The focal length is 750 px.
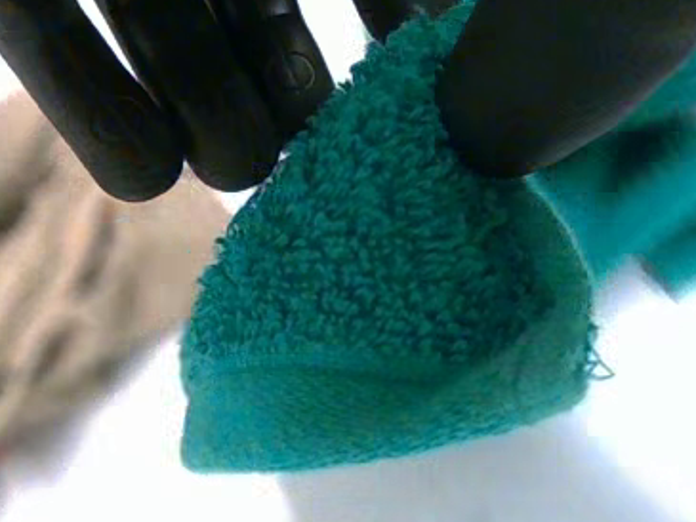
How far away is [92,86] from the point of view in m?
0.12

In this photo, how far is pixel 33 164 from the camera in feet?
1.01

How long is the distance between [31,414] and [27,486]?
55 mm

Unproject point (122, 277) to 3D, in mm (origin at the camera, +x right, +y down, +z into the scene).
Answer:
(-90, 6, 296)

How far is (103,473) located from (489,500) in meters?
0.16

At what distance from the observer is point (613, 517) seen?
8.43 inches

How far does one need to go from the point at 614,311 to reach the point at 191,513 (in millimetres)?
170

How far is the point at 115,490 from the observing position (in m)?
0.30

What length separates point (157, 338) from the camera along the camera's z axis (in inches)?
12.56

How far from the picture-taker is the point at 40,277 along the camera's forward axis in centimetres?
28.3

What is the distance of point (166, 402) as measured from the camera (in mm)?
310

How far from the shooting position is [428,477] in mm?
245

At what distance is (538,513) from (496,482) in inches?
0.57

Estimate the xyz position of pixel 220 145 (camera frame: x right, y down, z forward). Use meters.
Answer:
(-0.022, -0.020, 0.124)

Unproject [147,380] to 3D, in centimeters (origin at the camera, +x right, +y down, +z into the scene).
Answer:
(-8.4, 5.0, 31.7)

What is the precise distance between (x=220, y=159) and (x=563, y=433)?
0.486 feet

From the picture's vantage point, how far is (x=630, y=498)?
0.21 meters
